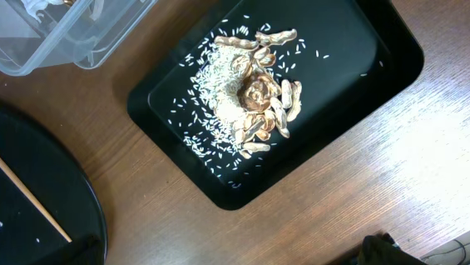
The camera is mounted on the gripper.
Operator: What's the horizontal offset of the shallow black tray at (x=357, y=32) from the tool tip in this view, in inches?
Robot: 5.3 in to the right.
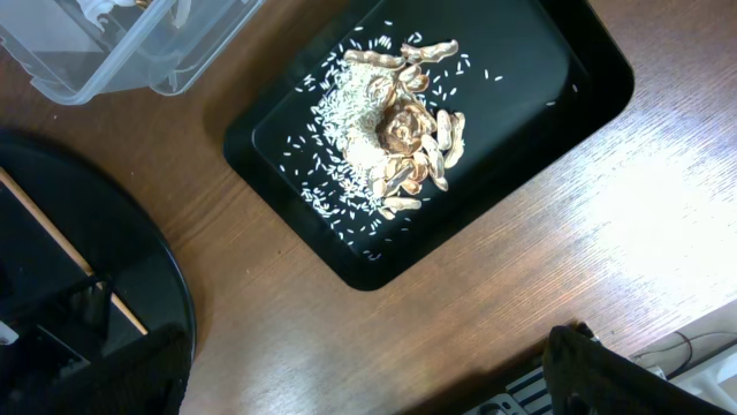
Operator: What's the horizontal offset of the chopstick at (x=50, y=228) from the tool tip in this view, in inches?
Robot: 12.9 in to the left.
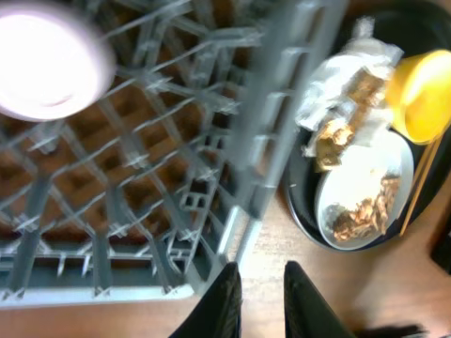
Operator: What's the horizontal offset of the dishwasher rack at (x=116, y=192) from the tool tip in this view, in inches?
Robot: 5.4 in to the left.
